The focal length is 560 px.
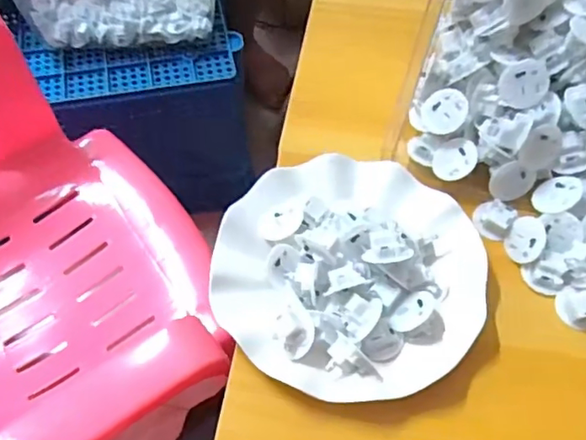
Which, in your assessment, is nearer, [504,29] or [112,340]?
[504,29]

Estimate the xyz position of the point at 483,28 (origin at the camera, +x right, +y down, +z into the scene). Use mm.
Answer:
(138, -139, 454)

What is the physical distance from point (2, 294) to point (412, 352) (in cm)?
52.0

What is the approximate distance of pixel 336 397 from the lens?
1.156 feet

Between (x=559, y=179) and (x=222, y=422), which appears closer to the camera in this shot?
(x=222, y=422)

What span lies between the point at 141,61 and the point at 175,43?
0.061 m

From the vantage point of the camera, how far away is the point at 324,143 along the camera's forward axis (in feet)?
1.597

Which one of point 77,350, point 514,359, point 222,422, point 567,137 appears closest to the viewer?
point 222,422

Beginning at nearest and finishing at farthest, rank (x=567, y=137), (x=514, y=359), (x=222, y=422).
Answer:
(x=222, y=422)
(x=514, y=359)
(x=567, y=137)

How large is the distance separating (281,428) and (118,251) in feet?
1.366

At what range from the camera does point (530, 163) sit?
0.433m

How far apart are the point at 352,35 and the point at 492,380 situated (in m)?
0.327

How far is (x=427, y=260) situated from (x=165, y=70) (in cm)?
57.9

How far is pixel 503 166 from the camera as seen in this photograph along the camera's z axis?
0.441 meters

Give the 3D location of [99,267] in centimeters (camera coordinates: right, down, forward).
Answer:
(-24.6, 6.1, 68.9)

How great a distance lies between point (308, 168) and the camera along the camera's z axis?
436mm

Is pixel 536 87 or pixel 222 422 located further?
pixel 536 87

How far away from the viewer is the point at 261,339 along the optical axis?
1.182ft

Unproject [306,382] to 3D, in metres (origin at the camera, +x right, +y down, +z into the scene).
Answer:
(0.008, 0.105, 0.355)

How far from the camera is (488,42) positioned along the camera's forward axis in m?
0.456

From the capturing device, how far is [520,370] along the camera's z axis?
395 mm

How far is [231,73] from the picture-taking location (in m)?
0.859

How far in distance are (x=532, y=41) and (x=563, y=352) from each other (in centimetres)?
22.5
